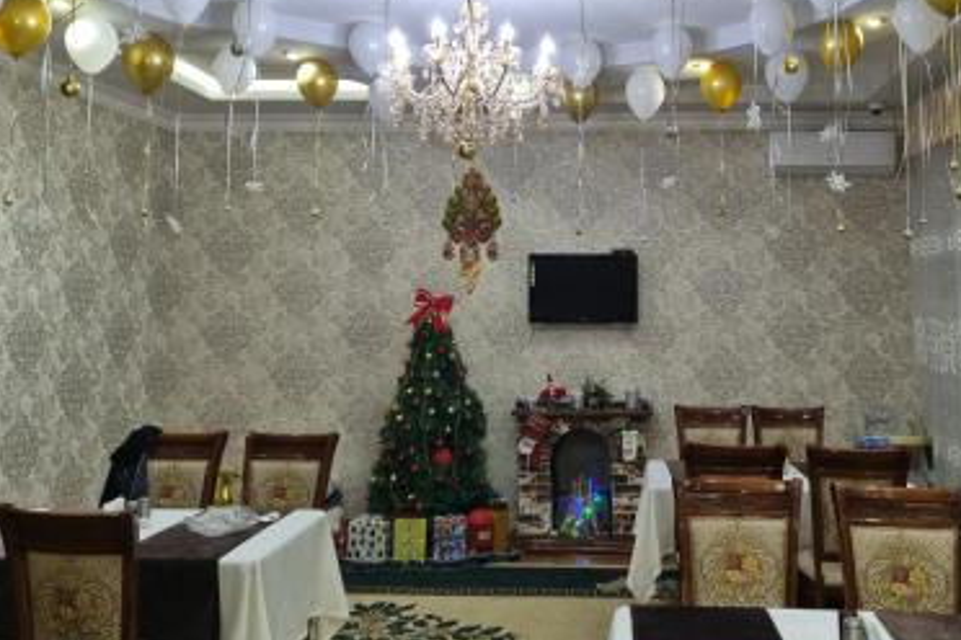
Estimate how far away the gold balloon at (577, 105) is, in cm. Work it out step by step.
Edges: (579, 87), (579, 124)
Physical size ≈ 21.1 cm
Size in the image = 124 − 87 = 37 px
Focal length ≈ 990 px
Distance = focal length × physical size ÷ size in the image = 990 × 21.1 ÷ 37 = 564.6 cm
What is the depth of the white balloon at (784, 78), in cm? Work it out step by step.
Edges: (787, 52), (787, 105)
Physical size ≈ 27.5 cm
Size in the image = 105 − 52 = 53 px
Distance = focal length × physical size ÷ size in the image = 990 × 27.5 ÷ 53 = 513.7 cm
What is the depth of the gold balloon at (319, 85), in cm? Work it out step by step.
Edges: (317, 57), (317, 108)
Physical size ≈ 28.7 cm
Size in the image = 108 − 57 = 51 px
Distance = focal length × physical size ÷ size in the image = 990 × 28.7 ÷ 51 = 557.1 cm
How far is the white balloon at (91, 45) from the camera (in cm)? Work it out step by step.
Edges: (91, 14), (91, 76)
Physical size ≈ 26.2 cm
Size in the image = 76 − 14 = 62 px
Distance = focal length × physical size ÷ size in the image = 990 × 26.2 ÷ 62 = 418.4 cm
